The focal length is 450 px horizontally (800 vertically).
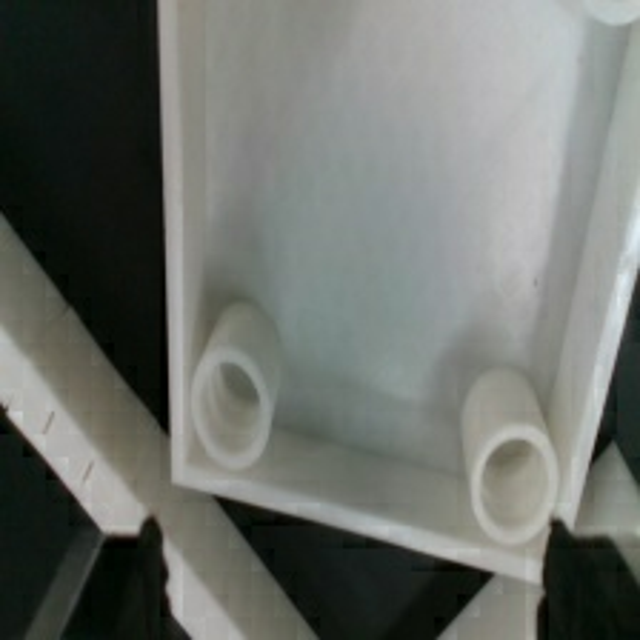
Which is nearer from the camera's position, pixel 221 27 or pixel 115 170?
pixel 221 27

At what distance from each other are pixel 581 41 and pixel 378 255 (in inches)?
3.33

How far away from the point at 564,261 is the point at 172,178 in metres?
0.152

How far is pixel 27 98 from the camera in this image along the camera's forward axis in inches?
7.44

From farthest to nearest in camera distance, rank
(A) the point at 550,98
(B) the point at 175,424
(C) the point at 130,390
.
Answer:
(C) the point at 130,390, (B) the point at 175,424, (A) the point at 550,98

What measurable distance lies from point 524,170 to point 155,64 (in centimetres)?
14.6

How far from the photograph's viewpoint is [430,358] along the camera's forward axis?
199 mm

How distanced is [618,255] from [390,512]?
10.5 centimetres

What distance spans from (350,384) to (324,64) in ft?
0.262

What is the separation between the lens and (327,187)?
0.184 meters

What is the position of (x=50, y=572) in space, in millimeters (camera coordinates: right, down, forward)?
(-156, 82, 257)

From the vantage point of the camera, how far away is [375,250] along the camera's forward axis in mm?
189

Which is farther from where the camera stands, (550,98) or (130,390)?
(130,390)

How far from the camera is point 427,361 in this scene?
0.199m

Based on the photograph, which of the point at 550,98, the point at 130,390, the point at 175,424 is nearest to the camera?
the point at 550,98

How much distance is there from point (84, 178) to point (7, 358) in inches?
2.10

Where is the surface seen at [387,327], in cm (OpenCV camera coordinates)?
(2.7, 0.3, 19.7)

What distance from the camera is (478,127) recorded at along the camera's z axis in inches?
6.78

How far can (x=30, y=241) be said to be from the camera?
206 mm

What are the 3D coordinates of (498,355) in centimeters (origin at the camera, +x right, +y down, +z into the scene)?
(7.5, 1.0, 19.5)

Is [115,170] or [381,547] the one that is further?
[381,547]

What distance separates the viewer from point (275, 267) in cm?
19.5

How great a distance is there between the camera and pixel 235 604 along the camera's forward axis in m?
0.213
